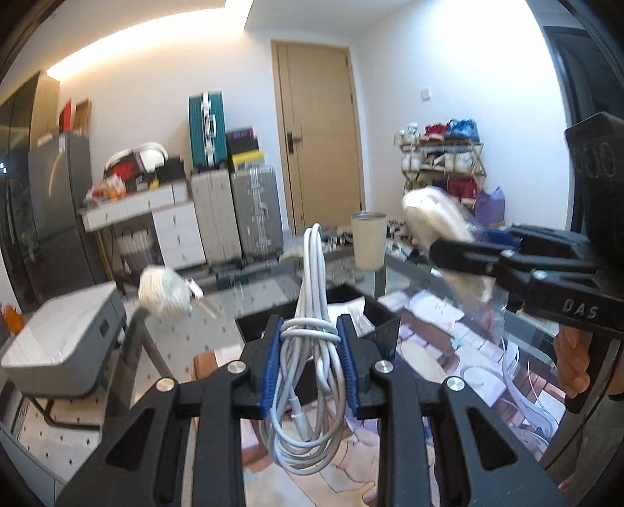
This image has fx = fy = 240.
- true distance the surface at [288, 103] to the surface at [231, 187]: 1.12 metres
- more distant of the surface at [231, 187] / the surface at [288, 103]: the surface at [288, 103]
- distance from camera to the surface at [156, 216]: 1.48 metres
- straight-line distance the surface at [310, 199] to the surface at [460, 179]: 1.51 metres
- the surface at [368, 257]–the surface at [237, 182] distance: 1.40 metres
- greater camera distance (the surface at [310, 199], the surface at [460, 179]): the surface at [310, 199]
